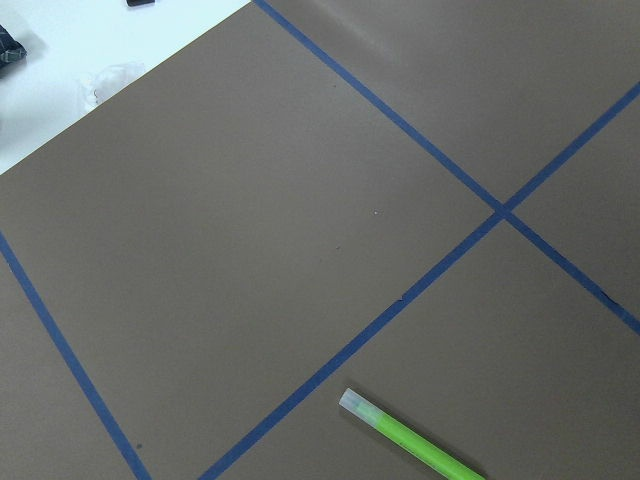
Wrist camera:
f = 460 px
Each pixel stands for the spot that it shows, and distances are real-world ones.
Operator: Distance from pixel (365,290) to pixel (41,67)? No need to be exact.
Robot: 63 cm
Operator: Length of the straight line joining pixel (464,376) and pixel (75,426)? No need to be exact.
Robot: 35 cm
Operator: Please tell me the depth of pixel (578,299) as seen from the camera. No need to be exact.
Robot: 42 cm
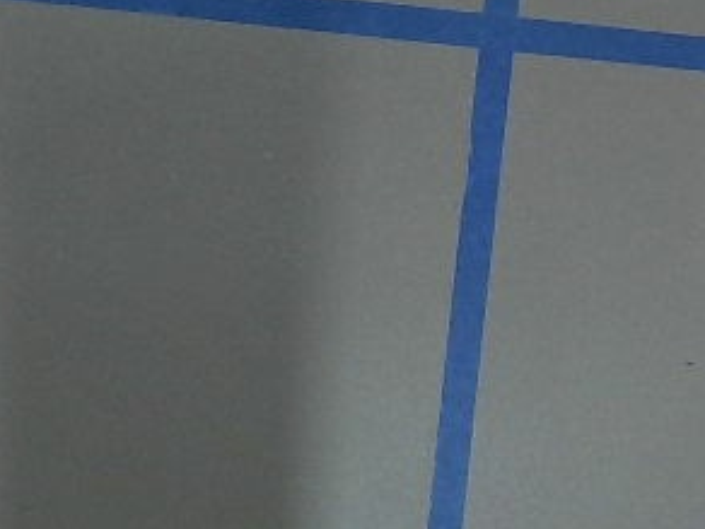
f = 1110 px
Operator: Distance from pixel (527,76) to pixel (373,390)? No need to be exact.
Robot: 10 cm
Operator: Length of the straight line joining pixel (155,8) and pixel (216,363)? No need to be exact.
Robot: 10 cm
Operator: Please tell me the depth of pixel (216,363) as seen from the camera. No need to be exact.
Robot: 34 cm
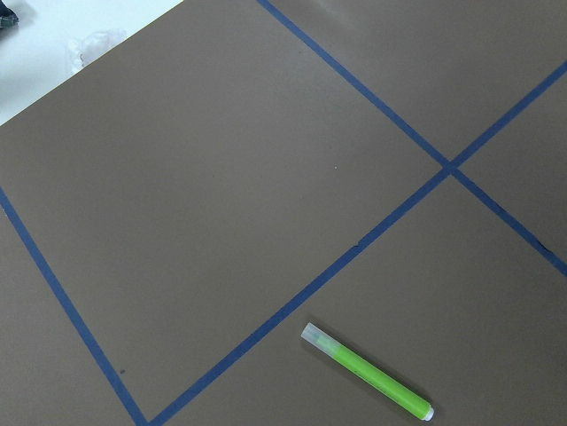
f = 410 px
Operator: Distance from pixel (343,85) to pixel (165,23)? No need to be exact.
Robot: 25 cm
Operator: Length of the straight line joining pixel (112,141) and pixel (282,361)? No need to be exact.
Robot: 32 cm
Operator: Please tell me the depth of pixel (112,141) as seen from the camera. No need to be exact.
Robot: 49 cm
